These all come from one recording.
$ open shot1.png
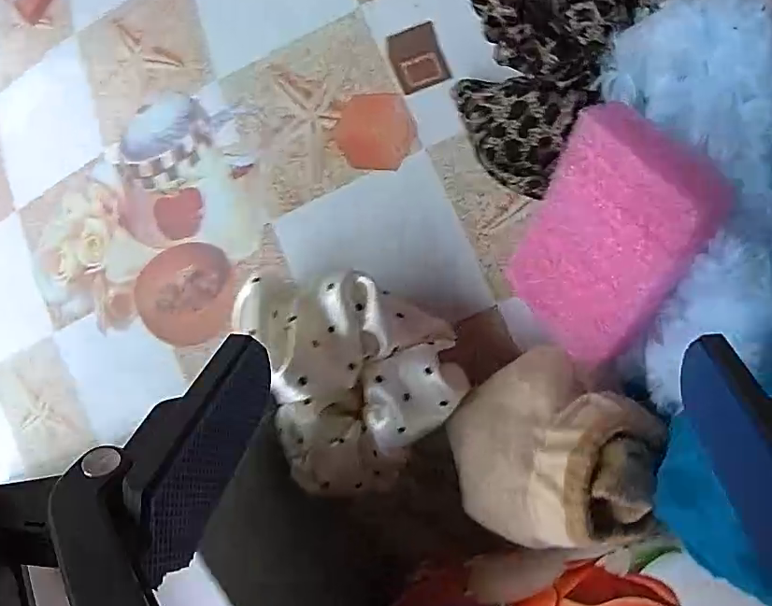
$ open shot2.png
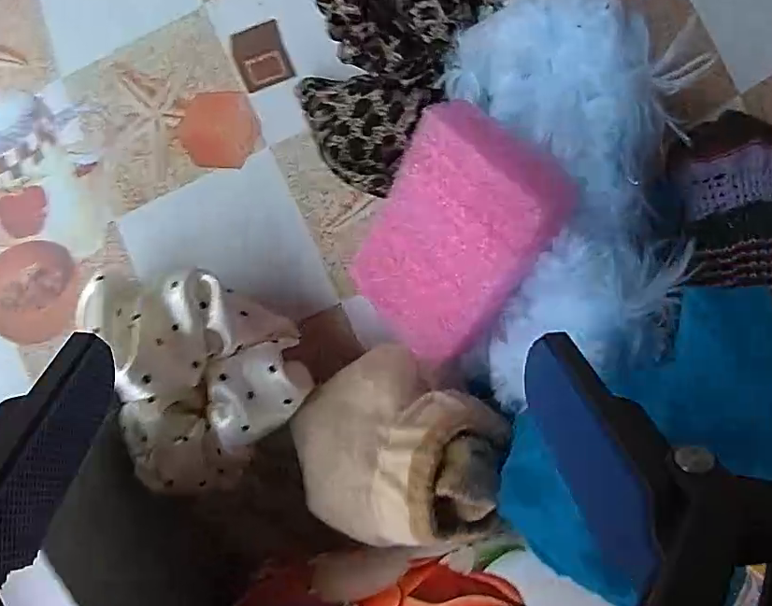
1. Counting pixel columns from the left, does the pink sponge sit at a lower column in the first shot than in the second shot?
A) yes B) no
B
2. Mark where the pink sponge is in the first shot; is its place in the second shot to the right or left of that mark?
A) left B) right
A
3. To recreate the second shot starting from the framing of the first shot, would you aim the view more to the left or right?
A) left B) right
B
